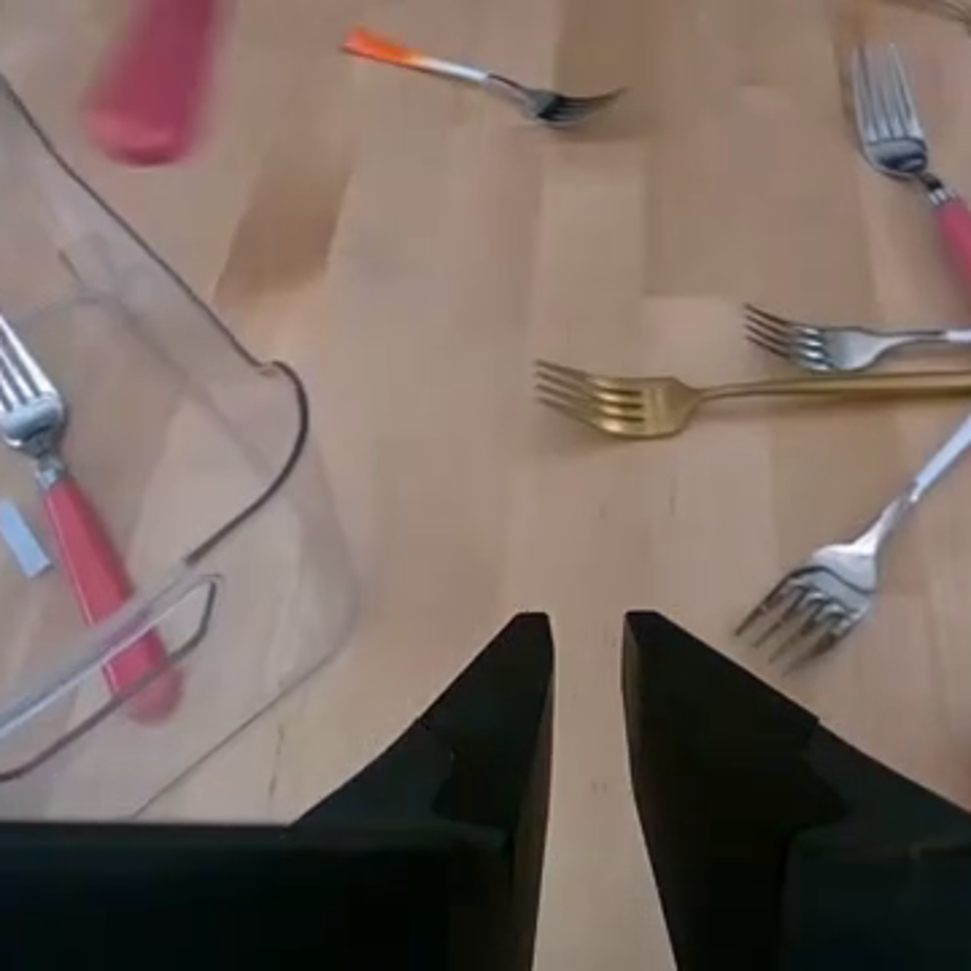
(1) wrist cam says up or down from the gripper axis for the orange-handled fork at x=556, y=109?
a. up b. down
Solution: a.
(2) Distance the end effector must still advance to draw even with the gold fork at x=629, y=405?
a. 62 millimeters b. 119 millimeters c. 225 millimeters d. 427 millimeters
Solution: c.
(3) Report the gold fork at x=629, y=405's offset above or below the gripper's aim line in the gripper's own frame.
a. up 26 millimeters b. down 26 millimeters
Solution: b.
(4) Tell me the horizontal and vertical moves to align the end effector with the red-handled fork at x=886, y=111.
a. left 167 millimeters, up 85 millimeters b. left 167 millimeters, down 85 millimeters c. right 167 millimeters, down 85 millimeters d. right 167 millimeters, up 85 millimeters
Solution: d.
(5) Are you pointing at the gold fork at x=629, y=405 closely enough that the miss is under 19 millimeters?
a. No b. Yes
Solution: a.
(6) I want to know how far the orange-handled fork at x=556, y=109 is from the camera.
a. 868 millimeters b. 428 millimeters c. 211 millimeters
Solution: b.
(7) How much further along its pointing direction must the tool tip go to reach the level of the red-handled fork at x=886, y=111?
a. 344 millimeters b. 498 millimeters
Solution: a.
